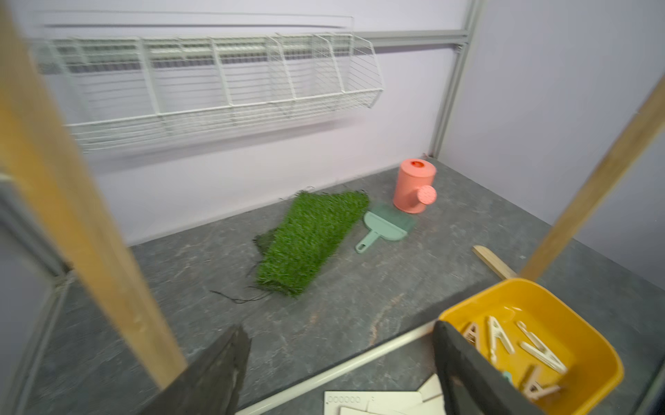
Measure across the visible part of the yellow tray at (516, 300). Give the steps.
Real span ≈ 14.4 cm
Edges: (509, 372), (567, 306)
Span in pixels = √((567 - 509)² + (372 - 306)²) = 88 px
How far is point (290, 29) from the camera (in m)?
0.52
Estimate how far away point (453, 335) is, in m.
0.08
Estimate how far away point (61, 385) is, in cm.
35.0
